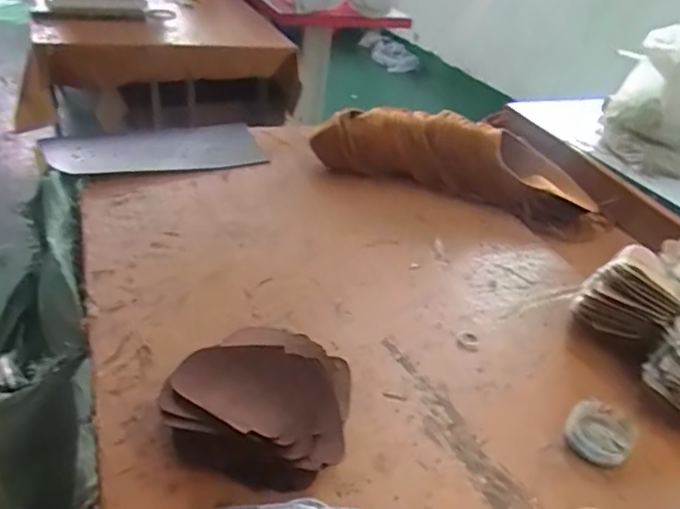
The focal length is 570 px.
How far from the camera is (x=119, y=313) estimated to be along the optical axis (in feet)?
2.158

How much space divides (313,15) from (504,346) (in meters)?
1.500

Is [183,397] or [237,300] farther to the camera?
[237,300]

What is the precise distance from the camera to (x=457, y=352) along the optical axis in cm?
68.2

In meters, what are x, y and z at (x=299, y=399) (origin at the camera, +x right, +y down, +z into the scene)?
(-0.038, 0.136, 0.530)

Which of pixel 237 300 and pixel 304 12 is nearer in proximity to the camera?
pixel 237 300

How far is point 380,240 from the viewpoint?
860mm

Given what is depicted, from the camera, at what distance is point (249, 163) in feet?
3.341

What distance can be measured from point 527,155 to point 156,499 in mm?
843

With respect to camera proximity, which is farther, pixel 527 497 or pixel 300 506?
pixel 527 497

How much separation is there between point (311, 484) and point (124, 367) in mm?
236

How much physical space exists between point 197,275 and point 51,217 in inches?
9.79

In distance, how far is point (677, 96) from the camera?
977 mm

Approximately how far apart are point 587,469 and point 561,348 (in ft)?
0.591

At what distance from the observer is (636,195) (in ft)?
3.332

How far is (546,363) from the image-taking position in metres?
0.689

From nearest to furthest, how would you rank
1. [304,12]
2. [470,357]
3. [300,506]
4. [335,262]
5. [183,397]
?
[300,506] → [183,397] → [470,357] → [335,262] → [304,12]

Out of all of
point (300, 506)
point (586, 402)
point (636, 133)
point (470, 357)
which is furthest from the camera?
point (636, 133)

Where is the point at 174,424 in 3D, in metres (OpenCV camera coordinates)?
(-0.149, 0.154, 0.510)

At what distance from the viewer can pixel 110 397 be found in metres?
0.562

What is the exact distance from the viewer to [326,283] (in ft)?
2.505

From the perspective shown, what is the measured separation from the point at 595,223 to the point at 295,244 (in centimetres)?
57.3

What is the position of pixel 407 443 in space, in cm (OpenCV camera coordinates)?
(6.7, 18.7, 55.8)
